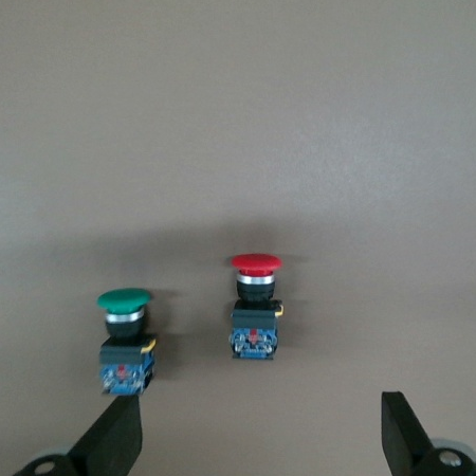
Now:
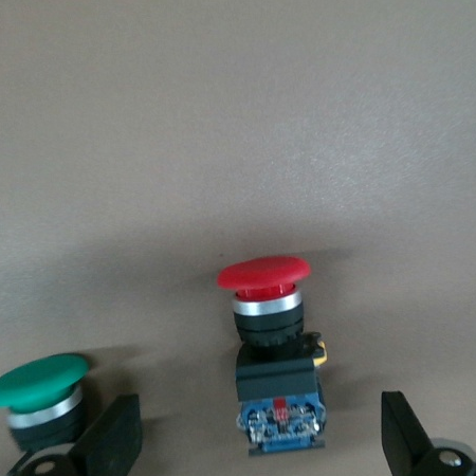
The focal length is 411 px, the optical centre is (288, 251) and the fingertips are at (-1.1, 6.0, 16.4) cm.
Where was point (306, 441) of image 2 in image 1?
[264, 355]
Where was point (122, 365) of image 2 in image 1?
[166, 301]
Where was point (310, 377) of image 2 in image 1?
[272, 321]
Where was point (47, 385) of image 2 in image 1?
[128, 302]
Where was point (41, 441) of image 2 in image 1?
[122, 332]
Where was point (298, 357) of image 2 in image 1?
[267, 309]
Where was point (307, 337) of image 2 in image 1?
[273, 301]
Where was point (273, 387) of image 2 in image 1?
[251, 323]
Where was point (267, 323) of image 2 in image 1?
[253, 288]
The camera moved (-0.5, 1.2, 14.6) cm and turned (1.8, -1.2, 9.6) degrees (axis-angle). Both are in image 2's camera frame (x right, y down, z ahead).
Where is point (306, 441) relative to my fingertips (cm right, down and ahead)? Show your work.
In image 1: (264, 355)
Lens distortion: small
Corrected for the turn = (264, 355) rotated by (-1.8, 1.2, -9.6) degrees = (291, 371)
Parallax in y = 371 - 441 = -70 px
Pixels from centre = 371 - 251 = 120 px
Depth = (focal length * move down - pixels from centre * move ahead) / parallax = (411 * 1.2 - 120 * 14.6) / (-70) = (493.2 - 1752) / (-70) = -1258.8 / (-70) = 18.0 cm
Right of the camera = (x - centre x) * depth / focal length = (306 - 288) * 18.0 / 411 = 0.8 cm
Down from the camera = (y - centre y) * depth / focal length = (441 - 251) * 18.0 / 411 = 8.3 cm
Offset = (right, down, depth) - fingertips = (0.8, 8.3, 18.0) - (-1.1, 6.0, 16.4) = (1.9, 2.3, 1.6) cm
Between the fingers? no
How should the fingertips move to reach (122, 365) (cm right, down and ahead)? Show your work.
In image 1: (166, 301)
Lens distortion: small
Corrected for the turn = (166, 301) rotated by (-1.8, 1.2, -9.6) degrees = (186, 333)
Parallax in x = 186 - 122 = 64 px
Pixels from centre = 186 - 288 = -102 px
Depth = (focal length * move right - pixels from centre * move ahead) / parallax = (411 * (-0.5) - (-102) * 14.6) / 64 = (-205.5 - (-1489.2)) / 64 = 1283.7 / 64 = 20.1 cm
Right of the camera = (x - centre x) * depth / focal length = (122 - 288) * 20.1 / 411 = -8.1 cm
Down from the camera = (y - centre y) * depth / focal length = (365 - 251) * 20.1 / 411 = 5.6 cm
Offset = (right, down, depth) - fingertips = (-8.1, 5.6, 20.1) - (-1.1, 6.0, 16.4) = (-7.0, -0.4, 3.7) cm
Between the fingers? no
